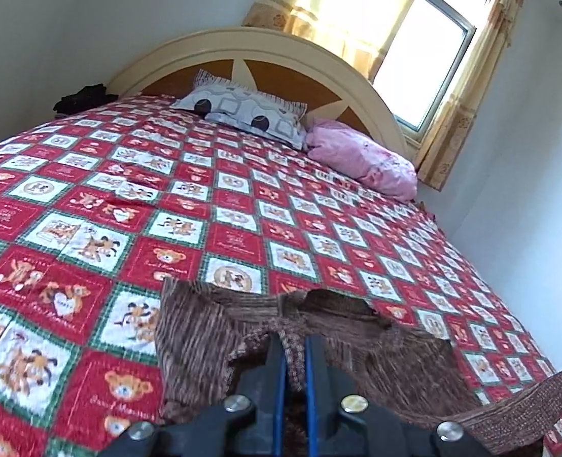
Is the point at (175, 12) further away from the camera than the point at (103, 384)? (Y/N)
Y
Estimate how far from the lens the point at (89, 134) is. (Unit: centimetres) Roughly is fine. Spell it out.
Sixty-six centimetres
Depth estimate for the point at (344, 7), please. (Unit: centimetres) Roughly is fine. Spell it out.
One hundred thirty-nine centimetres
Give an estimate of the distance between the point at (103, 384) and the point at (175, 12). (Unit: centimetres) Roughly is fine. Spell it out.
One hundred seventy-eight centimetres
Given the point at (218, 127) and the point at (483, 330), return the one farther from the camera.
The point at (218, 127)
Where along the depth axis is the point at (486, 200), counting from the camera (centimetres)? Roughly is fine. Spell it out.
One hundred ninety-six centimetres
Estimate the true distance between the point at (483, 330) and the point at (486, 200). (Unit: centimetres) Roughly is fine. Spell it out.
One hundred eighty centimetres
